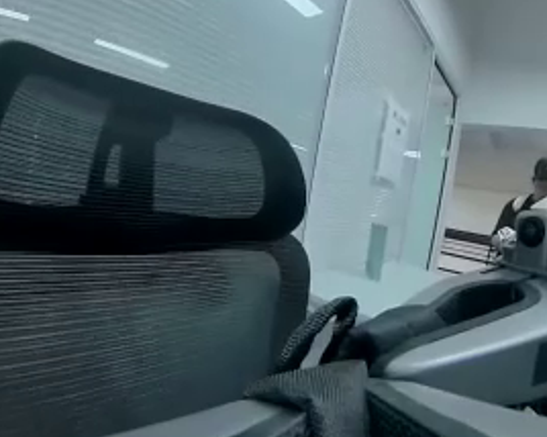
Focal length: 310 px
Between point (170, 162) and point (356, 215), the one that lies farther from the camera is point (356, 215).
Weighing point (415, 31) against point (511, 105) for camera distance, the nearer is point (415, 31).
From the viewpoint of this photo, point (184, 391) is 36 centimetres away.
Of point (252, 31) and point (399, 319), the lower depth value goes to point (399, 319).
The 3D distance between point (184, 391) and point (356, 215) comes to 123 centimetres.
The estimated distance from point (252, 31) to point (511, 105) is 258 centimetres.
